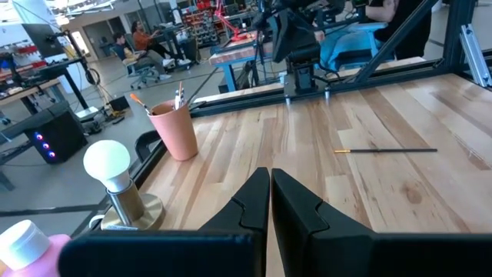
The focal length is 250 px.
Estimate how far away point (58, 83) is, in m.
3.304
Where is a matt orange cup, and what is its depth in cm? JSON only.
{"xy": [171, 121], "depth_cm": 50.9}
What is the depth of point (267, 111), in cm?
69.1
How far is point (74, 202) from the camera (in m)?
2.099
